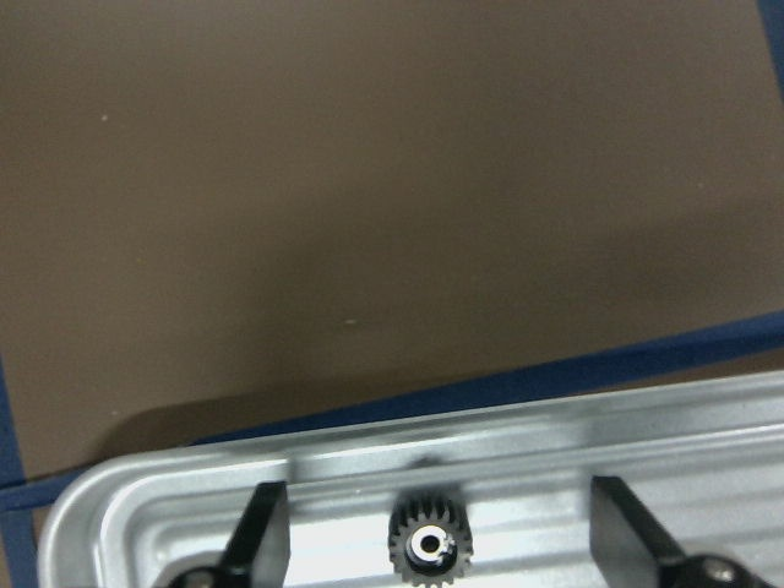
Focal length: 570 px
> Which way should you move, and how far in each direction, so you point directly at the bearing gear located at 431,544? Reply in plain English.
Move 2 mm to the left and 9 mm down.
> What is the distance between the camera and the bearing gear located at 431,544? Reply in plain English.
Estimated at 153 mm.
